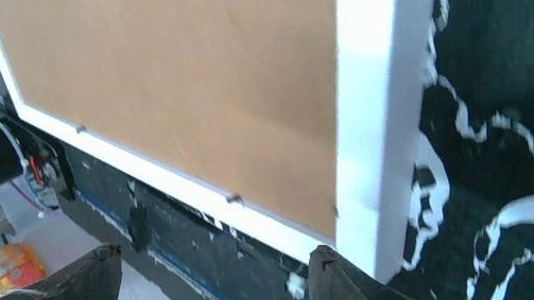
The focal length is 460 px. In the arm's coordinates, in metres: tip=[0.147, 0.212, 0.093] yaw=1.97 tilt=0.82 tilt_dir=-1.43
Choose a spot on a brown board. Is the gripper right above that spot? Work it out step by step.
Brown board: pixel (167, 35)
Going straight down, the gripper lands at: (325, 174)
Gap right in the picture: about -0.090 m
Gap up in the picture: about 0.034 m
Picture right, in the arm's axes = (cos(yaw), sin(yaw)) = (cos(1.97), sin(1.97)) = (-0.389, 0.921)
Picture up, in the arm's axes = (-sin(yaw), cos(yaw)) = (-0.921, -0.389)
Move = gap right * picture right + gap up * picture up = -0.090 * (-0.389, 0.921) + 0.034 * (-0.921, -0.389) = (0.004, -0.096) m
Goal = tip + move = (0.147, 0.212) + (0.004, -0.096) = (0.151, 0.116) m
Length of the move = sqrt(0.004^2 + (-0.096)^2) = 0.096 m
Lined up (within 0.02 m)? 0.096 >= 0.02, so no
